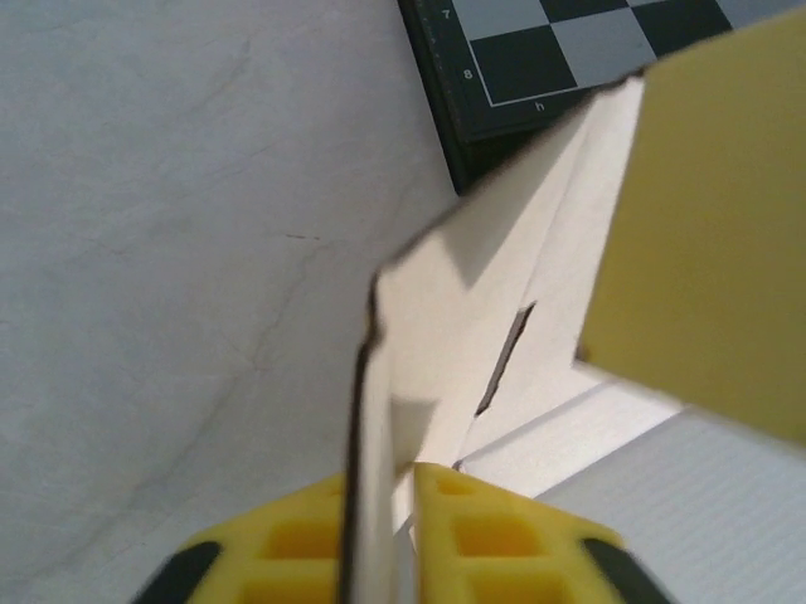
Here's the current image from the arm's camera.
the checkered board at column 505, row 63 horizontal offset from tool tip (centimeters):
5.0 to the right
gripper advance needed to reach the checkered board (centimeters):
18.4
